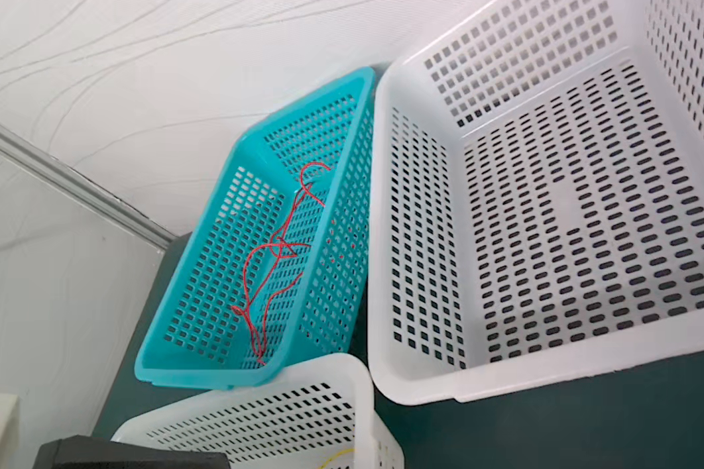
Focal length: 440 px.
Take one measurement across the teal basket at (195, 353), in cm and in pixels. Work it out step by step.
True span ≈ 33.9 cm
Edges: (223, 388), (372, 71)
Span in the image = √((372 - 223)² + (388 - 71)²) = 350 px
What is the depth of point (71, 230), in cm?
79.9
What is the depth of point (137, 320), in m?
0.860
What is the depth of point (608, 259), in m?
0.336
